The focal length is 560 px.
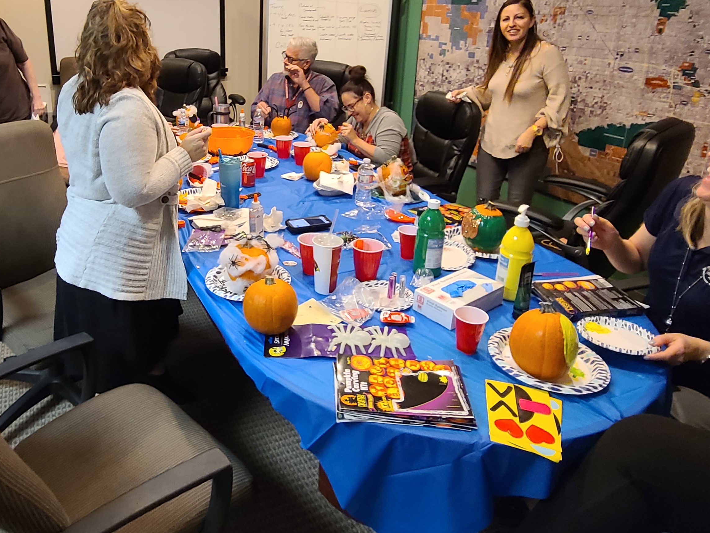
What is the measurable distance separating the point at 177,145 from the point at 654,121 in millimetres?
2375

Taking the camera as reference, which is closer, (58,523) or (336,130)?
(58,523)

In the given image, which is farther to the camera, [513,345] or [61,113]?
[61,113]

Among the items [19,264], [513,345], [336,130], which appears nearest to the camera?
[513,345]

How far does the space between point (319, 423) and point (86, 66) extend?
117 centimetres

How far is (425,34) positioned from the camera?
14.5 feet

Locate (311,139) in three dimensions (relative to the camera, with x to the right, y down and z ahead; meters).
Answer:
(-0.23, -0.68, 3.00)

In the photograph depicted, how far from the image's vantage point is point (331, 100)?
354 centimetres

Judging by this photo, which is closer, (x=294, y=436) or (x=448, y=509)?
(x=448, y=509)

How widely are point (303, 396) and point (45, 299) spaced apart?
4.10 ft

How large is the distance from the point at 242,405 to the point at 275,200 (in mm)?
788

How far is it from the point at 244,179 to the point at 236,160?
30 centimetres

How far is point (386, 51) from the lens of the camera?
15.0 feet

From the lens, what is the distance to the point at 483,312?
122 centimetres

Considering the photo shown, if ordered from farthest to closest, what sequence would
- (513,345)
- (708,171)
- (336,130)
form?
(336,130) → (708,171) → (513,345)

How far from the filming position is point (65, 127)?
1.64 m

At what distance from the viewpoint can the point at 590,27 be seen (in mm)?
3097

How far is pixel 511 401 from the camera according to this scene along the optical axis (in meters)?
1.05

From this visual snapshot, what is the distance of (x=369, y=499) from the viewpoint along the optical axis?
41.9 inches

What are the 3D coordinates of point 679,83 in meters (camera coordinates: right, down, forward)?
(1.60, -0.90, 2.68)

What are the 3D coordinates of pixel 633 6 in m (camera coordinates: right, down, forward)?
(1.46, -1.36, 2.86)

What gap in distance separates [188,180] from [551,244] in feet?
4.87

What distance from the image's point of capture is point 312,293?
57.3 inches
